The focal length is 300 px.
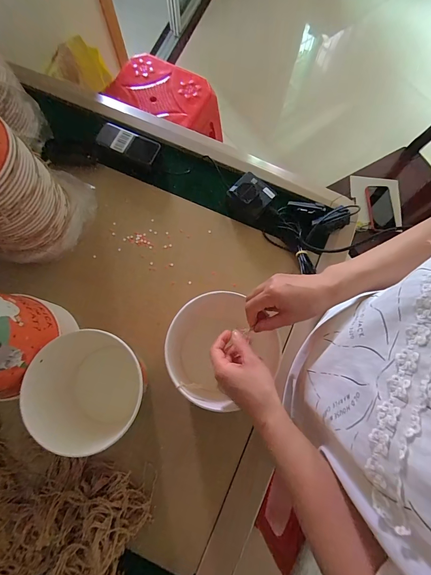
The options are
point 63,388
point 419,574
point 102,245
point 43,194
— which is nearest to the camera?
point 419,574

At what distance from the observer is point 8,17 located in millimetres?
1127

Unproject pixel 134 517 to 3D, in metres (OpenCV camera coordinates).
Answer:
(-0.124, 0.349, 0.459)

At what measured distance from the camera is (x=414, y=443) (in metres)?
0.210

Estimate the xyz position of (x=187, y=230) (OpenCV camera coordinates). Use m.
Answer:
(-0.056, -0.116, 0.610)

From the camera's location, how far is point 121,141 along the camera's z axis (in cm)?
61.3

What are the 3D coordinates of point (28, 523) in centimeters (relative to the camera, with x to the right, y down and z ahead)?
(-27.9, 35.2, 44.9)

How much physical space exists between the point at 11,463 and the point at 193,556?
0.323 metres

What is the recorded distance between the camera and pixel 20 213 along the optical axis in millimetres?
467

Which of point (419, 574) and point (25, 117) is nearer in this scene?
point (419, 574)

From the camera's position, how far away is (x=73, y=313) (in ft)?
1.777

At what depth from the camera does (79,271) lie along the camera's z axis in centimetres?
57.4

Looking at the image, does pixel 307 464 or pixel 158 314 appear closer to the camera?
pixel 307 464

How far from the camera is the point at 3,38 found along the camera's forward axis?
1.185 meters

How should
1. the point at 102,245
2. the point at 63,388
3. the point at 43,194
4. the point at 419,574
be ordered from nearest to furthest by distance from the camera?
the point at 419,574
the point at 63,388
the point at 43,194
the point at 102,245

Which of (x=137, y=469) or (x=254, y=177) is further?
(x=254, y=177)

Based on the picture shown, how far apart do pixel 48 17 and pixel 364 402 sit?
1.585 m

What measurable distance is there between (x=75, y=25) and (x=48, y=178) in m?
1.043

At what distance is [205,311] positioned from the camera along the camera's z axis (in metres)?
0.536

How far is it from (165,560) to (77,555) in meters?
0.132

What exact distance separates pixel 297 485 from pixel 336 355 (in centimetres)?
14.0

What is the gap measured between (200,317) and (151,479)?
0.276 m

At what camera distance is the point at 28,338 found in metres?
0.406
